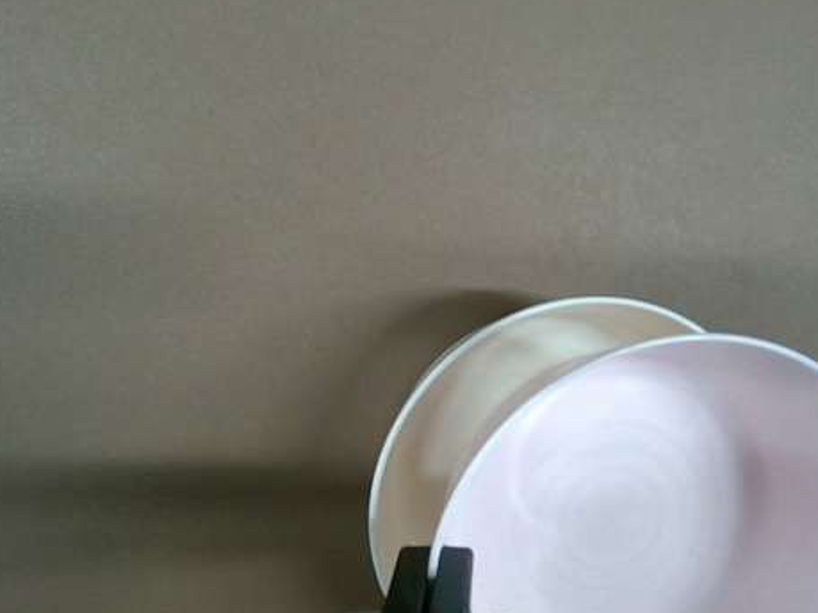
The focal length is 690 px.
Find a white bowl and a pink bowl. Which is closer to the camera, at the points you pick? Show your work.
White bowl: pixel (464, 421), depth ≈ 20.5 cm
Pink bowl: pixel (704, 517), depth ≈ 18.2 cm
Comparison: 18.2 < 20.5
Answer: pink bowl
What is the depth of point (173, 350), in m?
0.20
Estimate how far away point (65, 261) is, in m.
0.19
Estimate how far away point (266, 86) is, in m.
0.19
